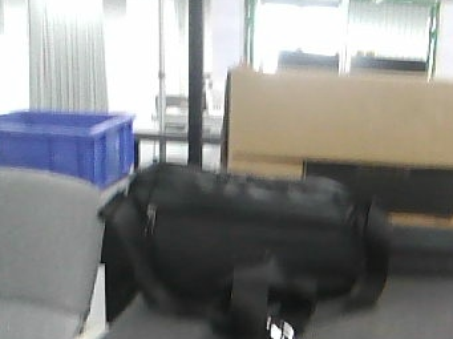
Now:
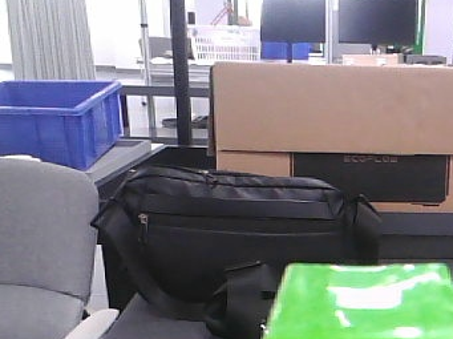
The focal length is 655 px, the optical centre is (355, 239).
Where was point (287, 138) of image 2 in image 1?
[301, 146]
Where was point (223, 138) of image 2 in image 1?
[237, 144]
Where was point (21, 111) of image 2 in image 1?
[35, 131]
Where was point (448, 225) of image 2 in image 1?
out of view
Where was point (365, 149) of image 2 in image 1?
[378, 161]
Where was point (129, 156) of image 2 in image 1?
hidden
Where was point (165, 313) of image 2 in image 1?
[166, 310]
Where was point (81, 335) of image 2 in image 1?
out of view
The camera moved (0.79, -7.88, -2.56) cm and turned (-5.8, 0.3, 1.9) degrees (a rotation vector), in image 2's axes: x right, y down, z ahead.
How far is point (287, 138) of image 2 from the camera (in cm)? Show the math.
Match in image 1: (301, 146)
Lens distortion: small
With the camera's turn undone = (301, 146) rotated by (5.8, -0.3, -1.9) degrees = (292, 79)
Shift in y = 79 - 138 = -59 px
Pixels from centre = 79 - 239 = -160 px
Depth = (focal length * move down - pixels from centre * move ahead) / shift = (655 * (-7.88) - (-160) * (-2.56)) / (-59) = (-5161.4 - 409.6) / (-59) = -5571 / (-59) = 94.4 cm
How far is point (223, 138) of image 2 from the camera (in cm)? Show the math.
Match in image 1: (237, 144)
Lens distortion: small
With the camera's turn undone = (237, 144) rotated by (5.8, -0.3, -1.9) degrees = (227, 79)
Shift in y = 79 - 138 = -59 px
Pixels from centre = 79 - 239 = -160 px
Depth = (focal length * move down - pixels from centre * move ahead) / shift = (655 * (-7.88) - (-160) * (-2.56)) / (-59) = (-5161.4 - 409.6) / (-59) = -5571 / (-59) = 94.4 cm
